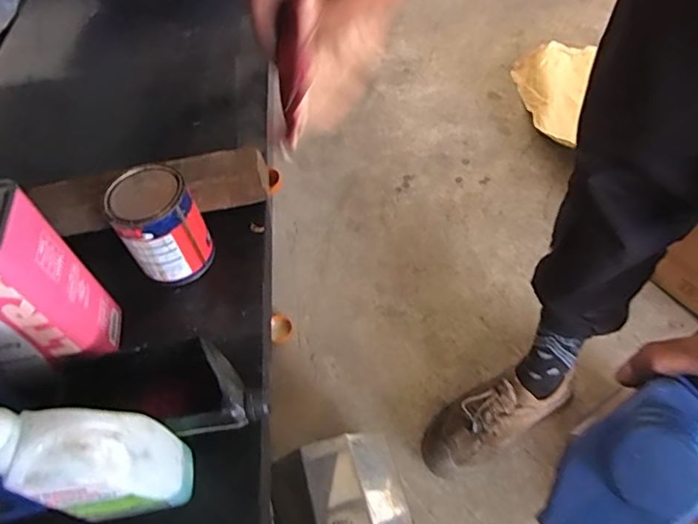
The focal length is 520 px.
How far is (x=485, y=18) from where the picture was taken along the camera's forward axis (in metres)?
1.629

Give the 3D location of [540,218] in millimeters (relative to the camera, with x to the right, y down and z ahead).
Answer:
(408, -93, 1128)

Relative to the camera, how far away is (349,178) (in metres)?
1.192

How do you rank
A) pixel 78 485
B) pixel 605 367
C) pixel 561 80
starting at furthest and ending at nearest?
pixel 561 80
pixel 605 367
pixel 78 485

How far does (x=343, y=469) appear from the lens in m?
0.720

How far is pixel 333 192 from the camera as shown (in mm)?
1173

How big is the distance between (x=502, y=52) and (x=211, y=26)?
862 mm

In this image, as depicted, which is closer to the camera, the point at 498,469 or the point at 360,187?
the point at 498,469

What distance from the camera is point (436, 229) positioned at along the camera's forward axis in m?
1.163

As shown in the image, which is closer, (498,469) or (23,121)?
(498,469)

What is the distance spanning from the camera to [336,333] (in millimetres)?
1045

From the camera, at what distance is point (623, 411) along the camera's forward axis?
0.305 meters

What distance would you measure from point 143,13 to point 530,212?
0.955 meters

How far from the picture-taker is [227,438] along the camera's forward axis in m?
0.607

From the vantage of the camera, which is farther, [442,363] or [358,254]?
[358,254]

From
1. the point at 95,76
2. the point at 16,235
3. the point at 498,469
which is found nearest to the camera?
the point at 16,235

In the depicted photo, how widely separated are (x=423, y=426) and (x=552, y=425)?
0.727 ft

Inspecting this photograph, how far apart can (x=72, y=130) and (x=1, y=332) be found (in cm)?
58.4

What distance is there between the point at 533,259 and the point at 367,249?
0.344 m

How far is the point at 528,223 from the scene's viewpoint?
3.684 ft

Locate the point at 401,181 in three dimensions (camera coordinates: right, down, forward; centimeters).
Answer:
(12.2, -18.5, 121.5)

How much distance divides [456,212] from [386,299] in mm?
259

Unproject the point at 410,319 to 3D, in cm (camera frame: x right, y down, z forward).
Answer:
(12.6, 11.7, 106.6)
